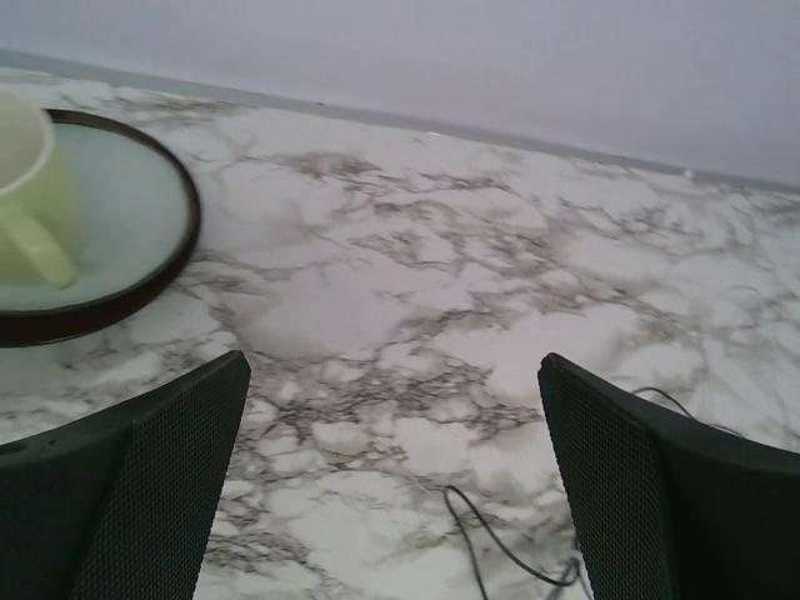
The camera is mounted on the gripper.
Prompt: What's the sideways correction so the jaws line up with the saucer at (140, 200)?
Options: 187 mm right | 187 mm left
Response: 187 mm left

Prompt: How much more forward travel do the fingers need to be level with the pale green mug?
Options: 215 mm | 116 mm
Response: 116 mm

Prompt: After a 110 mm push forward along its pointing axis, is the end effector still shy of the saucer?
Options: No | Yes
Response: Yes

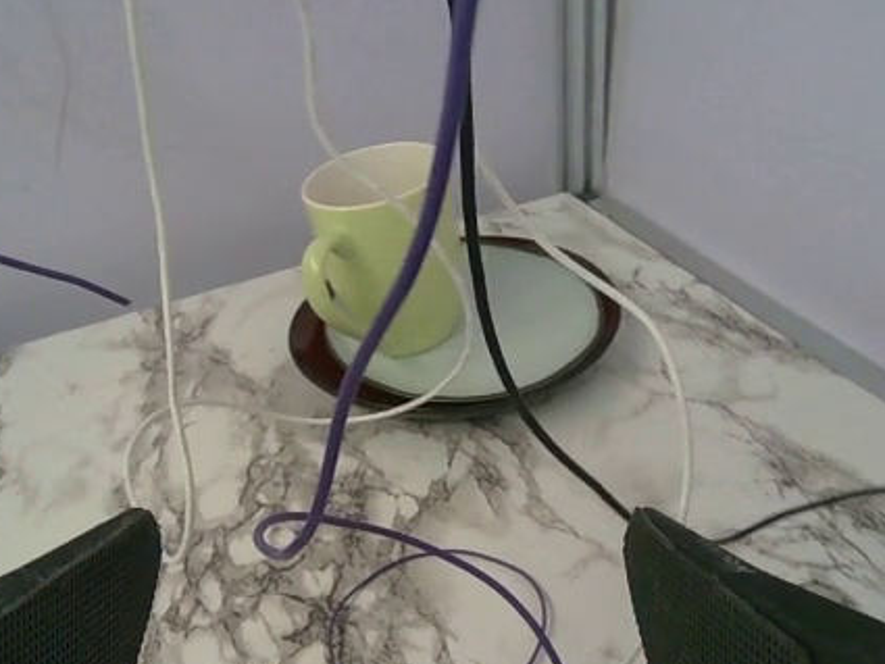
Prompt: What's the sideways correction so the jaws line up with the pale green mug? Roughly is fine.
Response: 17 mm left

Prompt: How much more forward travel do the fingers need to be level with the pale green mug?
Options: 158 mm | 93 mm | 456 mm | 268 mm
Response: 268 mm

